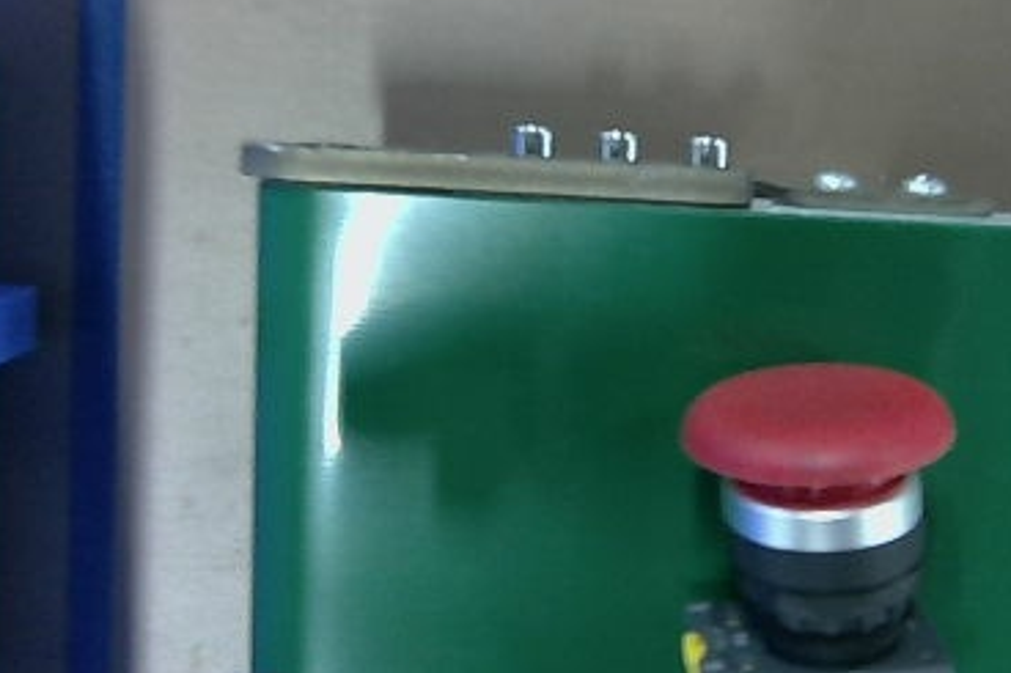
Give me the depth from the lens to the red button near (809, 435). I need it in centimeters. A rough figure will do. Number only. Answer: 20
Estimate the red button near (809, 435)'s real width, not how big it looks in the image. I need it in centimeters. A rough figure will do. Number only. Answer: 2
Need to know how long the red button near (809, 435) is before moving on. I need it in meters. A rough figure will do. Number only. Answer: 0.04
